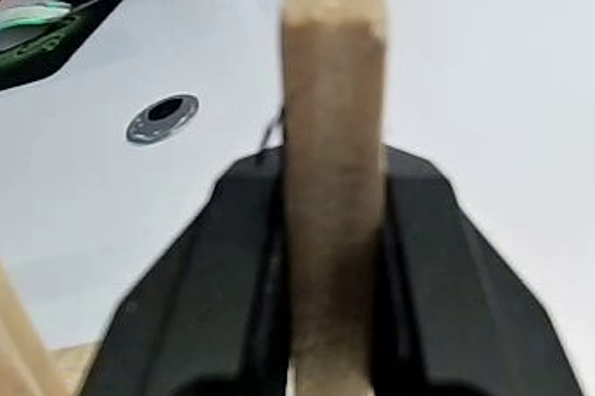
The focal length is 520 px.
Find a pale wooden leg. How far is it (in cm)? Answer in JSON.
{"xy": [332, 18], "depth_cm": 6.1}
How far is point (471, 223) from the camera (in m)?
0.07
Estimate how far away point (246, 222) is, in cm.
7.2
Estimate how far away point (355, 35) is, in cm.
6.2
